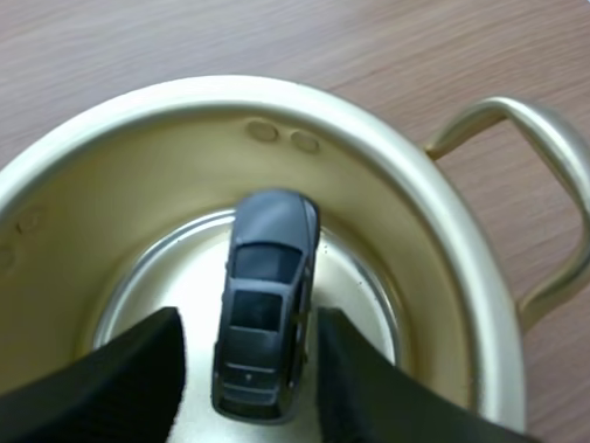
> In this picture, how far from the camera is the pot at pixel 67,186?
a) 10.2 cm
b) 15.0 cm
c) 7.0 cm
b
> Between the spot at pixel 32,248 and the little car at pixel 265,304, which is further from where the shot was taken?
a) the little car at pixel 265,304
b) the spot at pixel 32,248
b
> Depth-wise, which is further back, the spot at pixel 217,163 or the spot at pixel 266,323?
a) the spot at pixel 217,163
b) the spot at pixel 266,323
a
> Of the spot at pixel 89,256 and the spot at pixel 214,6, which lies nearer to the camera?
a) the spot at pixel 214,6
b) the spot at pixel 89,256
b
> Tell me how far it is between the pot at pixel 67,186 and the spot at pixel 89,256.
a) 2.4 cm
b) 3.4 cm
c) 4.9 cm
b
